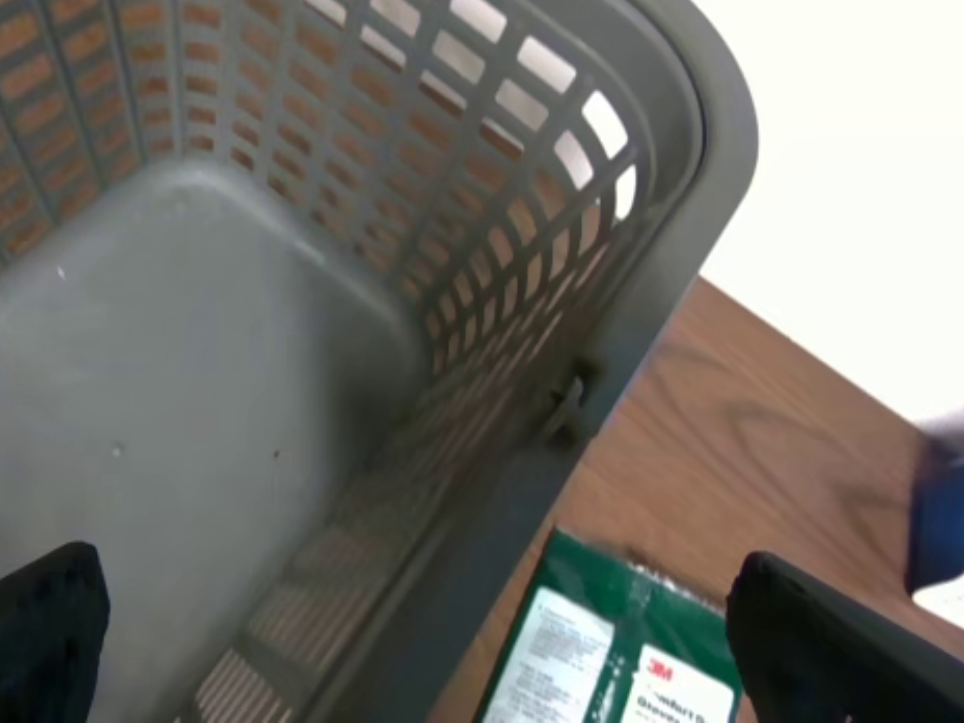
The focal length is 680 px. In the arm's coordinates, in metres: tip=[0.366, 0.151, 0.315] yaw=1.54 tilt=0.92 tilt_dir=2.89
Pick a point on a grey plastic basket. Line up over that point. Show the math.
Grey plastic basket: pixel (385, 175)
Where the gripper would land: (260, 637)
Offset right in the picture: about 0.036 m
Offset up in the picture: about 0.235 m
Picture right, in the arm's axes = (cos(yaw), sin(yaw)) = (cos(1.54), sin(1.54)) = (0.031, 1.000)
Picture up, in the arm's axes = (-sin(yaw), cos(yaw)) = (-1.000, 0.031)
Move = offset right * picture right + offset up * picture up = 0.036 * (0.031, 1.000) + 0.235 * (-1.000, 0.031) = (-0.234, 0.043) m
New position = tip + move = (0.366, 0.151) + (-0.234, 0.043) = (0.132, 0.194) m
Length of the move = sqrt((-0.234)^2 + 0.043^2) = 0.238 m
Lined up before the move (within 0.02 m)? 0.238 >= 0.02, so no
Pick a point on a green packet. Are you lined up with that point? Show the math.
Green packet: pixel (616, 657)
Where the gripper would land: (260, 637)
Offset right in the picture: about 0.208 m
Offset up in the picture: about -0.008 m
Picture right, in the arm's axes = (cos(yaw), sin(yaw)) = (cos(1.54), sin(1.54)) = (0.031, 1.000)
Picture up, in the arm's axes = (-sin(yaw), cos(yaw)) = (-1.000, 0.031)
Move = offset right * picture right + offset up * picture up = 0.208 * (0.031, 1.000) + (-0.008) * (-1.000, 0.031) = (0.014, 0.208) m
New position = tip + move = (0.366, 0.151) + (0.014, 0.208) = (0.380, 0.359) m
Length of the move = sqrt(0.014^2 + 0.208^2) = 0.208 m
Lined up (within 0.02 m)? 0.208 >= 0.02, so no
